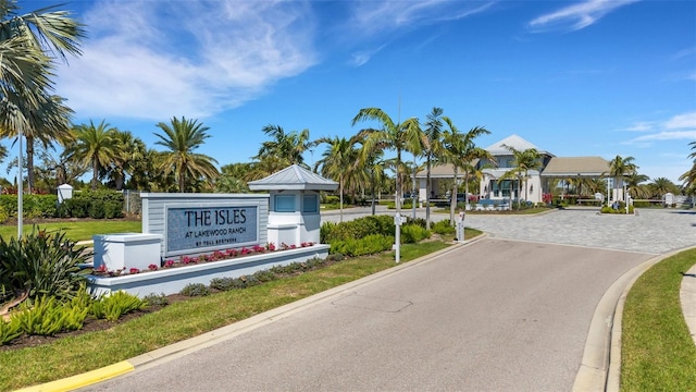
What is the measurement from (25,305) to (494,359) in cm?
760

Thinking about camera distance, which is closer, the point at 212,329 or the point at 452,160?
the point at 212,329

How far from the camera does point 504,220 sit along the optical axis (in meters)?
31.1

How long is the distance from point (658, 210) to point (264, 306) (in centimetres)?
4862

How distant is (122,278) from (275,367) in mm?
4216

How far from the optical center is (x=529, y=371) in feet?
18.3

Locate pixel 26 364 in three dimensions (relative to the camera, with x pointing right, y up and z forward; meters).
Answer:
(-4.00, -2.09, 5.26)

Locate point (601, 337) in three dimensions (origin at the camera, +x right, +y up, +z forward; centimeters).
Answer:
(421, -234, 702)

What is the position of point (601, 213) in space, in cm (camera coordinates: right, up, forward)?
(2270, -160, 3781)

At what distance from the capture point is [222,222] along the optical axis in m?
11.1

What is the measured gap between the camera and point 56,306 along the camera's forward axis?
7.31m

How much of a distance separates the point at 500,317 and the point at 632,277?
6.38m

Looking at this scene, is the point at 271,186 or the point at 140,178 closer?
the point at 271,186

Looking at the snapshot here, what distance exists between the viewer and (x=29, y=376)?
4.97 meters

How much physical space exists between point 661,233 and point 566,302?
1801 centimetres

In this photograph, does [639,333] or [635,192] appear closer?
[639,333]

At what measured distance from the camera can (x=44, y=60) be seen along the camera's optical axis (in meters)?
7.09

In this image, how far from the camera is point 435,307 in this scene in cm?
858

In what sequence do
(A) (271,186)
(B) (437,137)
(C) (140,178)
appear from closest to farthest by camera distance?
(A) (271,186)
(B) (437,137)
(C) (140,178)

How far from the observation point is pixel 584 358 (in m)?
6.10

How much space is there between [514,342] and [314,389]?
3429mm

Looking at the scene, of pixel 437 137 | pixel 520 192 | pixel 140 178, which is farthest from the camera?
pixel 520 192

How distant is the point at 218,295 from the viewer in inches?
352
